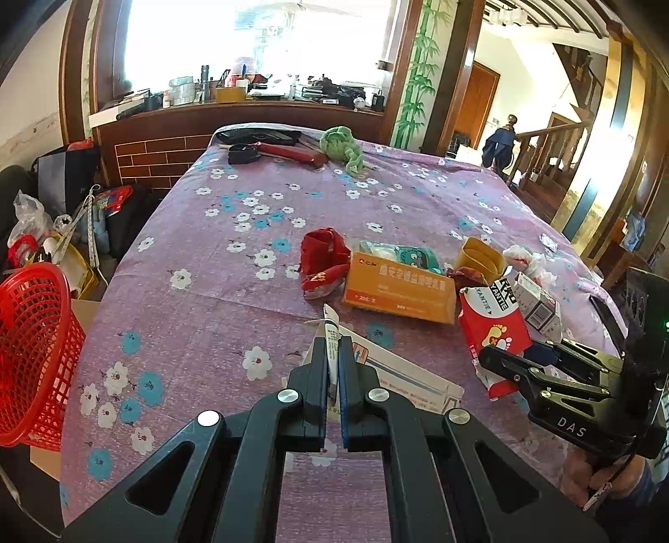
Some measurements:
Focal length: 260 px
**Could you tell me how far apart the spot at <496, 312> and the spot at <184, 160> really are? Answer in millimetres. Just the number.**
1006

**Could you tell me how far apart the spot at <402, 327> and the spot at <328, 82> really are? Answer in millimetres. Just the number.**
907

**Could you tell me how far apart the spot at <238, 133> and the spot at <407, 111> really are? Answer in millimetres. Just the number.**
753

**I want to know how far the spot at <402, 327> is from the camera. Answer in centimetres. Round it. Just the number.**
22

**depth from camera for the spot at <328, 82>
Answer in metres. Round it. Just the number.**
0.73

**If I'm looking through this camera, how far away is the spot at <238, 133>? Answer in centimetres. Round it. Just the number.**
50

